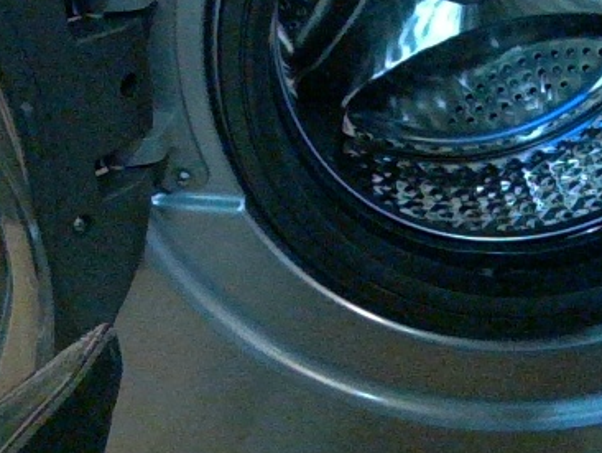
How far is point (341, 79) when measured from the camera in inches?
31.44

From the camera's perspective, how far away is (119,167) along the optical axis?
355mm

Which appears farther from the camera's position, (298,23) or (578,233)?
(298,23)

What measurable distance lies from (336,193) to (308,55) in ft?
1.195

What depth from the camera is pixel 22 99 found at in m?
0.272

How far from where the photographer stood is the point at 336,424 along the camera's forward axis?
495mm

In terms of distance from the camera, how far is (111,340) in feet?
0.312

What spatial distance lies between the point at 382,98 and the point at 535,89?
18.3 centimetres

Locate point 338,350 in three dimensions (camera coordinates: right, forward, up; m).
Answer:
(0.026, 0.461, -0.087)

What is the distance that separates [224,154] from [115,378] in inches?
11.80

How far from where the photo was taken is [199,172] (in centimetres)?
39.7

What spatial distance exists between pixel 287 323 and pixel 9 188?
23.8cm

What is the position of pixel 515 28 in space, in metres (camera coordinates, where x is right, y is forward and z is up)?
(0.250, 0.754, 0.229)

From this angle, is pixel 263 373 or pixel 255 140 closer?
pixel 255 140

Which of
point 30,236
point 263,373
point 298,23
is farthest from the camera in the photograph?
point 298,23

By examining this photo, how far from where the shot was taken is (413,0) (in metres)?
0.741

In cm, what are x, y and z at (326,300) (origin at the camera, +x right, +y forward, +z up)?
(1.7, 43.9, -4.9)

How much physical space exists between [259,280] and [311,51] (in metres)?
0.426

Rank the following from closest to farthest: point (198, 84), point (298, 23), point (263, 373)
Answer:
1. point (198, 84)
2. point (263, 373)
3. point (298, 23)

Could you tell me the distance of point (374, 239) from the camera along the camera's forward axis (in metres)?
0.466

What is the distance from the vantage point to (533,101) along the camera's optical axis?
78.4 centimetres

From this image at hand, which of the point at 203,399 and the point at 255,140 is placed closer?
the point at 255,140

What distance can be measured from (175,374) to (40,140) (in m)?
0.244
